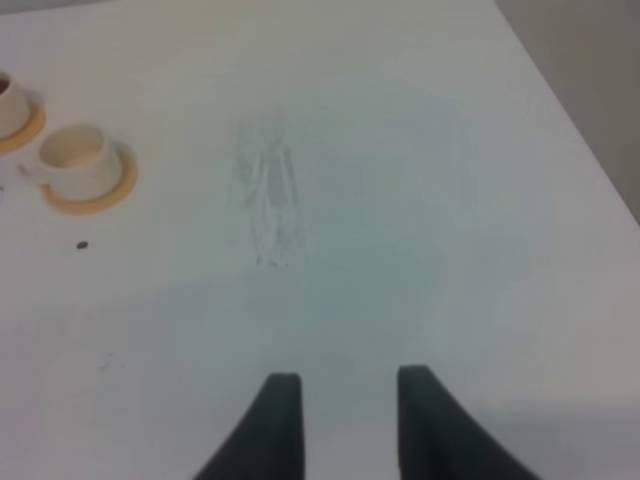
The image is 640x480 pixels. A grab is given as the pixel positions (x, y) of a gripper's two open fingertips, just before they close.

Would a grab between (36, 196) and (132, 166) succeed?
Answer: Yes

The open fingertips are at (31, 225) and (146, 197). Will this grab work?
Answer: No

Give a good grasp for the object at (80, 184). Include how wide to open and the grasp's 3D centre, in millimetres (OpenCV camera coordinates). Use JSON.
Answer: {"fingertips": [[28, 195], [132, 149]], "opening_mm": 85, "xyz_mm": [-186, -57, 478]}

